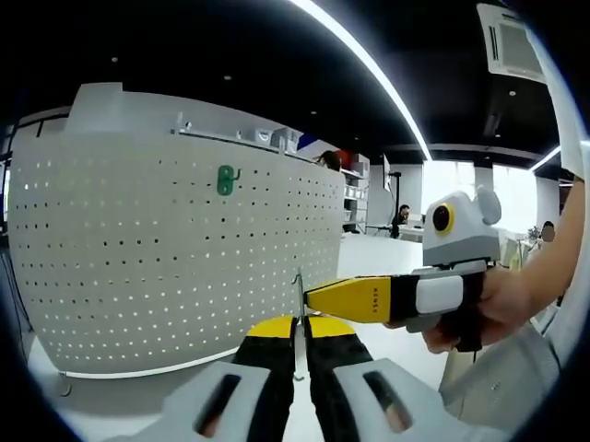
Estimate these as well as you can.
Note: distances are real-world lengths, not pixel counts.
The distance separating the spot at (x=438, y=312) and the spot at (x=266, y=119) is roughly 3618 mm.
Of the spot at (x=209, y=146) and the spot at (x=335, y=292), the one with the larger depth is the spot at (x=209, y=146).
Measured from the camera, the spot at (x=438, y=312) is 85 mm away.
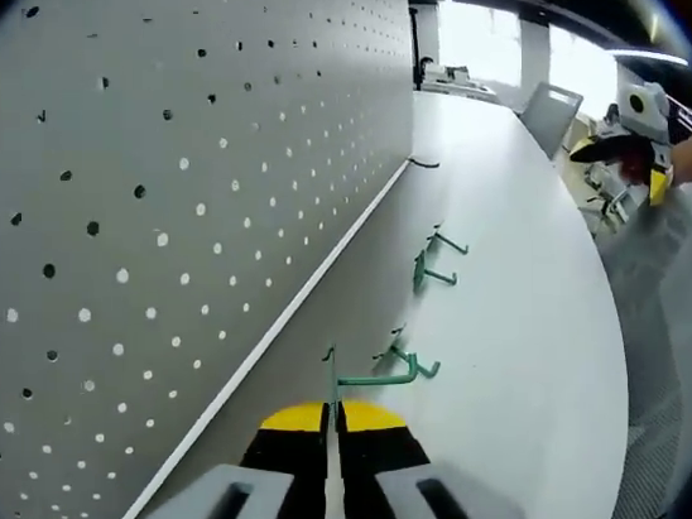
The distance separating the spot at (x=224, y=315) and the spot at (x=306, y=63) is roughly 183 mm.
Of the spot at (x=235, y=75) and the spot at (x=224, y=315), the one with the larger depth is the spot at (x=224, y=315).
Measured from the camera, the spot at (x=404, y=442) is 65 mm away.
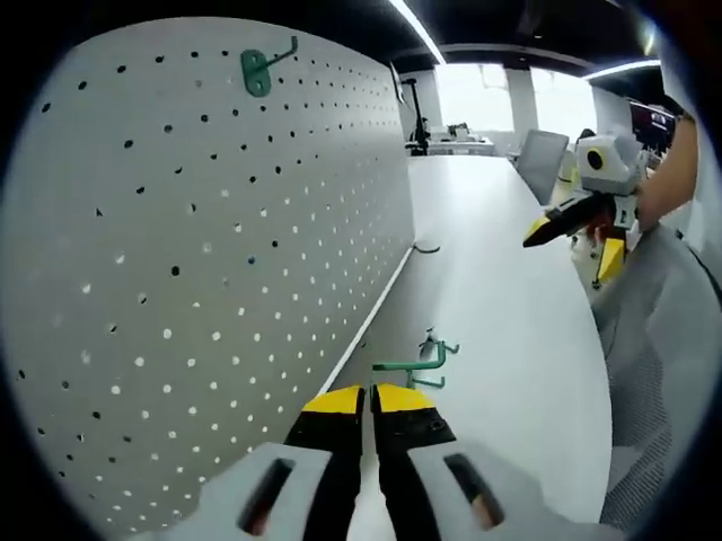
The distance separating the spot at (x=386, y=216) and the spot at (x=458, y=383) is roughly 253 mm.
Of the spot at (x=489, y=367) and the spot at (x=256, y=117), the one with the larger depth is the spot at (x=489, y=367).
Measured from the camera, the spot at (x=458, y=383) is 231 mm away.
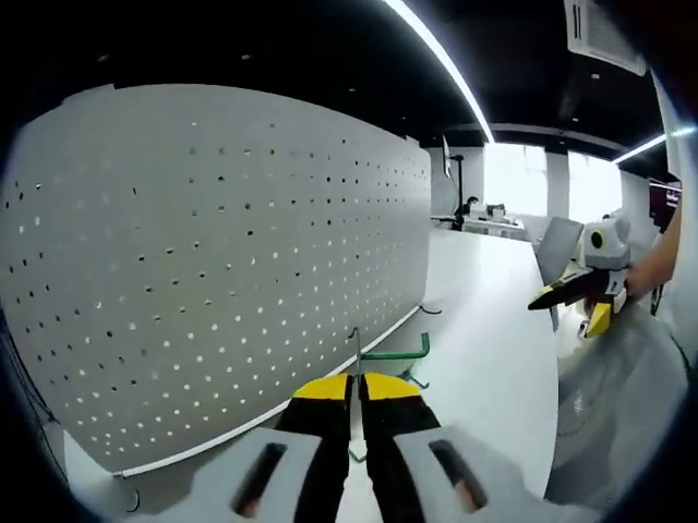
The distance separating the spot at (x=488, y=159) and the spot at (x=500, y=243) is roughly 4369 mm.
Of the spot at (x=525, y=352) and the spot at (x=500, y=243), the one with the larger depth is the spot at (x=500, y=243).
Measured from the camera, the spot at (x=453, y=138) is 4506 mm away.
